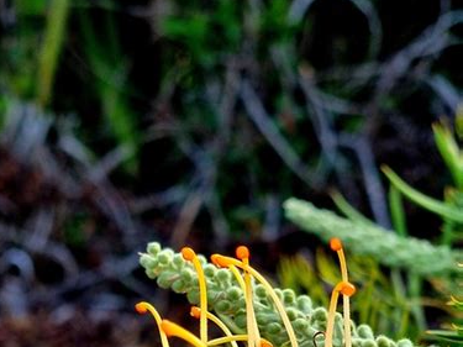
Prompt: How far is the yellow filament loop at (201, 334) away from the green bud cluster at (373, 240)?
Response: about 18.2 cm

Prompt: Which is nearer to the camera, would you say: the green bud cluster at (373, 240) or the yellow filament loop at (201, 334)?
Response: the yellow filament loop

